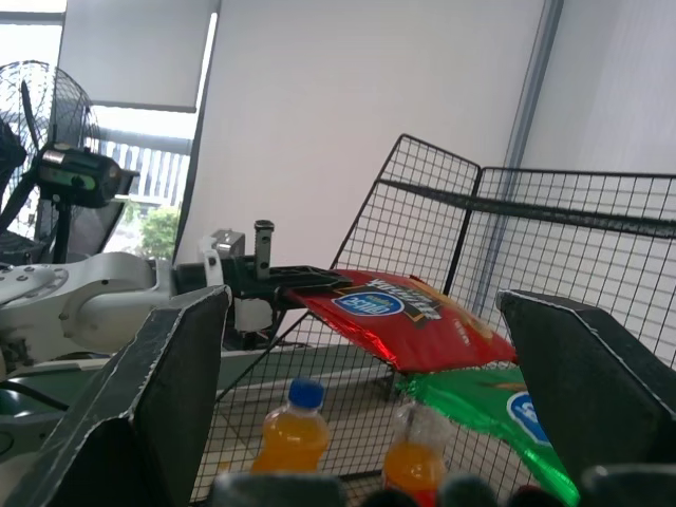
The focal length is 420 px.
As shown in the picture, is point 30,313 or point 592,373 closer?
point 592,373

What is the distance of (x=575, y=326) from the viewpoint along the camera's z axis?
0.245ft

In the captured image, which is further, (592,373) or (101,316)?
(101,316)

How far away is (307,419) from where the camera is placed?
0.341 metres

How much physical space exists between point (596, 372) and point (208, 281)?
0.265 m

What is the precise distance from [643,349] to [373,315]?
0.229 m

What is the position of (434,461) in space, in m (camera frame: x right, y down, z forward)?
(0.093, 0.192, 0.383)

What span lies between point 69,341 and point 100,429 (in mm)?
243

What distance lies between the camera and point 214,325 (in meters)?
0.088

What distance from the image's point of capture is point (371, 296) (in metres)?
0.325

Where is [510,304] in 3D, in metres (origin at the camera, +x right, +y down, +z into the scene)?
(0.041, 0.012, 0.098)

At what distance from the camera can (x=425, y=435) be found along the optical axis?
0.385m

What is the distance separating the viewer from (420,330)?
0.922 feet

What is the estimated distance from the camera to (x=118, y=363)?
6.4 cm

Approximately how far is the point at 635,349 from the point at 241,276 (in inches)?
10.34

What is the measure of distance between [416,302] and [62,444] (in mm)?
288

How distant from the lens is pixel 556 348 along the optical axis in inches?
3.13

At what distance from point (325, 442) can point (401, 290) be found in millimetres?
140

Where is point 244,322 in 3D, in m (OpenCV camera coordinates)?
(-0.064, 0.050, 0.300)

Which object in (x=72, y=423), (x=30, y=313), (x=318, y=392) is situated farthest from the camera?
(x=318, y=392)

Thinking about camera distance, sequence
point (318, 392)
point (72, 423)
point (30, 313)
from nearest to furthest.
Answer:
point (72, 423) → point (30, 313) → point (318, 392)

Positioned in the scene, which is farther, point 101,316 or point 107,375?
point 101,316

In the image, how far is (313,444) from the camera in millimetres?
334
